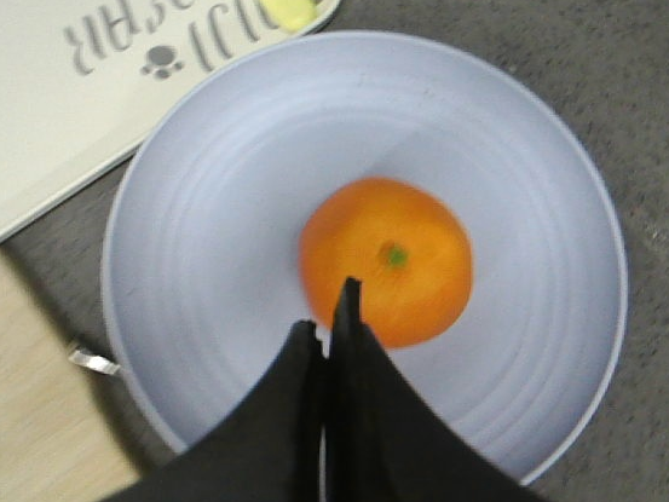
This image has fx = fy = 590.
the surface at (373,442) camera distance (m): 0.077
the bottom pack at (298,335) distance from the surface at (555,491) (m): can't see any bottom pack
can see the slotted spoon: N
measured depth of the surface at (128,32) (m): 0.308
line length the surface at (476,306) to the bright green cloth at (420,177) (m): not in the image
